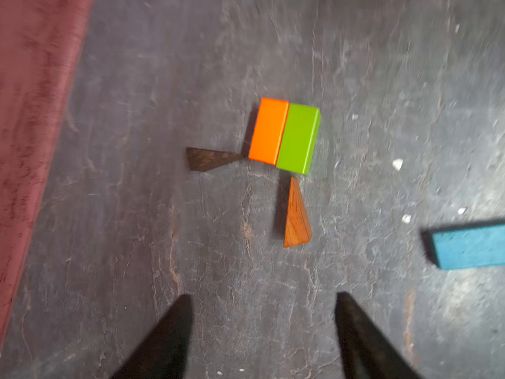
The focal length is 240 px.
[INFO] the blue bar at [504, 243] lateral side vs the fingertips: right
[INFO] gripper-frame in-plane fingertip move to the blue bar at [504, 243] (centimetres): right by 19 / down by 4
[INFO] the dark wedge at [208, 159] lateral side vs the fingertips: left
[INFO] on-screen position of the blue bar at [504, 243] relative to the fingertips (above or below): above
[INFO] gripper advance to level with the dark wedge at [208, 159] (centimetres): 17
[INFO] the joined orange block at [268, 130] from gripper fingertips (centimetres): 17
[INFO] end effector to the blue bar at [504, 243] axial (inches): 3
